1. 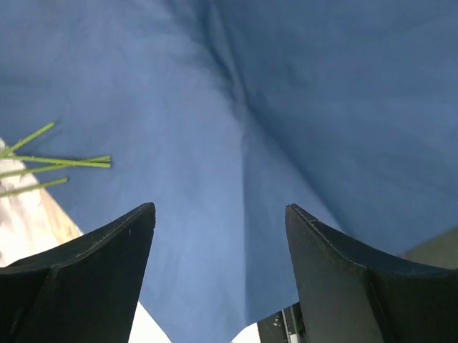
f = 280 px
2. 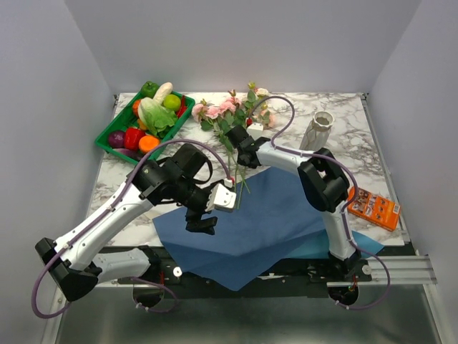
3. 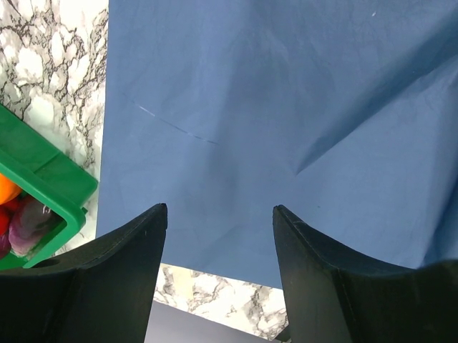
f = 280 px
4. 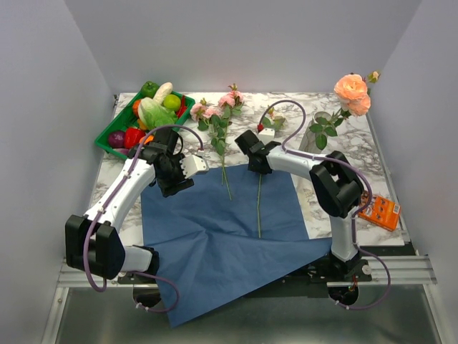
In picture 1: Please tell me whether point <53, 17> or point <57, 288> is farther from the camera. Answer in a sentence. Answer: It's point <53, 17>.
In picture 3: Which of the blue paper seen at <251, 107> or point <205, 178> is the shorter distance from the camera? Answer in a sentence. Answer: It looks like the blue paper seen at <251, 107> is nearer.
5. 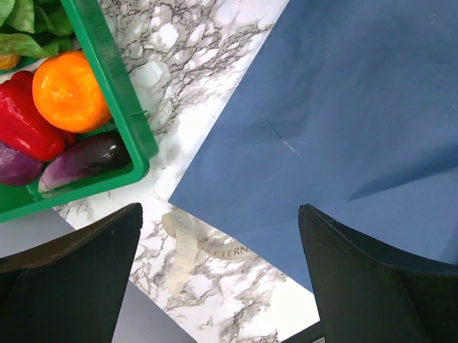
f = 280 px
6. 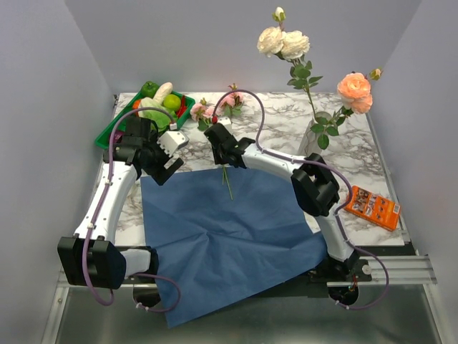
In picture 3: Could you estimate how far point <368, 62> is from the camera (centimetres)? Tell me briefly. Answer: Approximately 19.5 cm.
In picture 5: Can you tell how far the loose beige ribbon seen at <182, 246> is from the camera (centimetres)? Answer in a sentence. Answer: I'd estimate 32.6 cm.
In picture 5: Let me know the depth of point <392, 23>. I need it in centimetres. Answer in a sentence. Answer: I'd say 23.6 cm.
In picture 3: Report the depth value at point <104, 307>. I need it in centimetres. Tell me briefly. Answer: Roughly 7.6 cm.
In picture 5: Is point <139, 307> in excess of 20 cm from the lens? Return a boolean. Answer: True
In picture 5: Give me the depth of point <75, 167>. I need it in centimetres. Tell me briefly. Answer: Approximately 30.9 cm.
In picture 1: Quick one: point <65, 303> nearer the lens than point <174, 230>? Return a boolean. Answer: True
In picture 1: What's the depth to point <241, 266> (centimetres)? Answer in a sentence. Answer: Point <241, 266> sits about 36.7 cm away.
